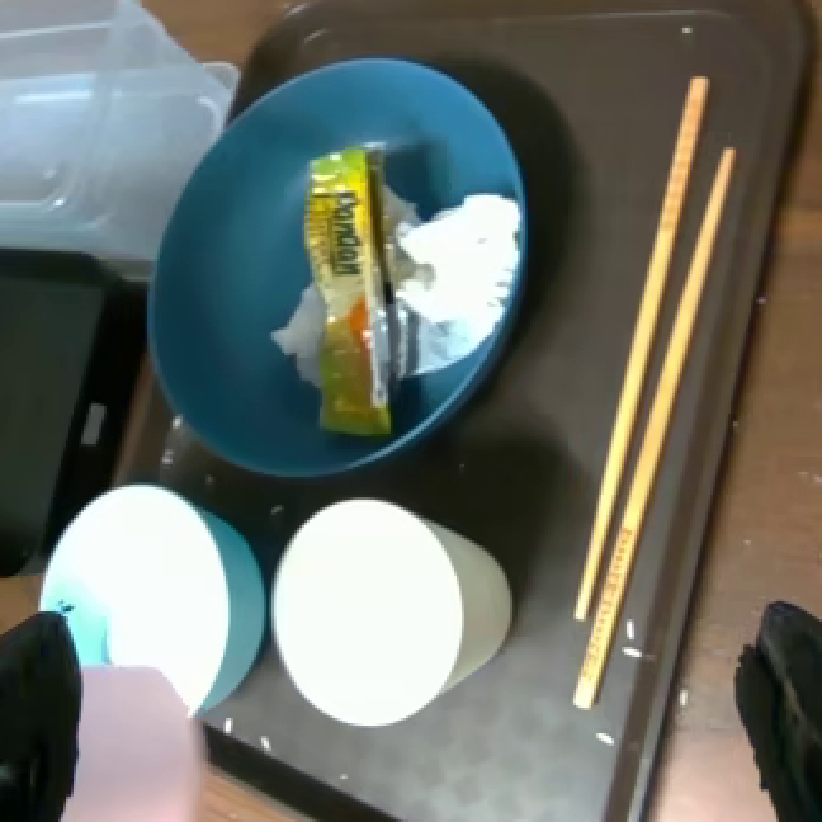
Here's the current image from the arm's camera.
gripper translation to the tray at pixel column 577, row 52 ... Right: 8.3 centimeters, up: 5.1 centimeters, forward: 35.4 centimeters
